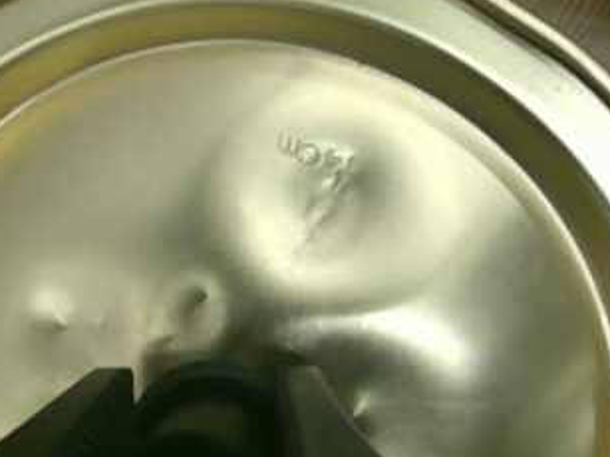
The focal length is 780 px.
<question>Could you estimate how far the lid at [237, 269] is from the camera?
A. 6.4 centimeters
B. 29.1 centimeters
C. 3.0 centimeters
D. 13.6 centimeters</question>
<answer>D.</answer>
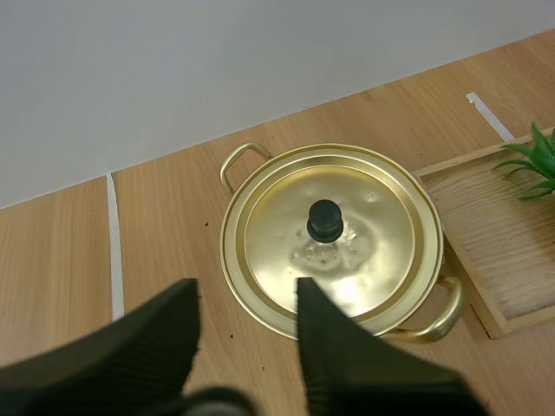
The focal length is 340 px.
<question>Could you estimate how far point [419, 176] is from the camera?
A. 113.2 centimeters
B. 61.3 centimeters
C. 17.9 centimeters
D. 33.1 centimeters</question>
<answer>D.</answer>
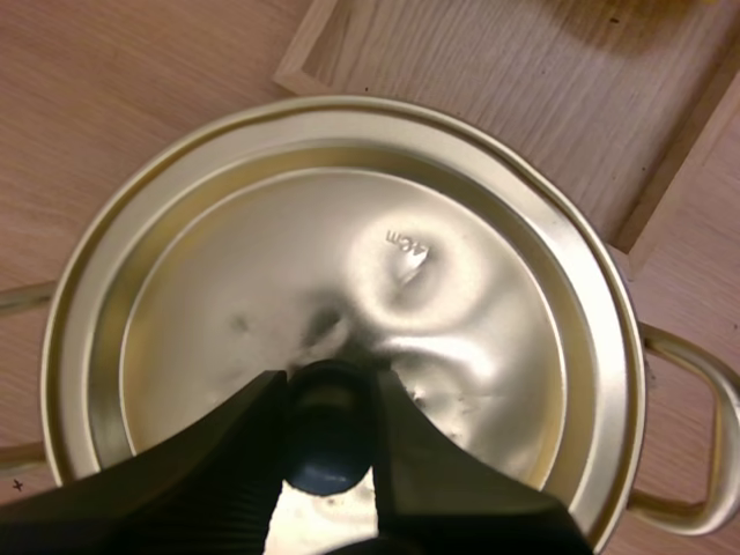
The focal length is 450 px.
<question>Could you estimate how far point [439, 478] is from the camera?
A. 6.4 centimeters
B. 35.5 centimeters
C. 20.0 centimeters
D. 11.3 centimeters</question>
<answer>A.</answer>
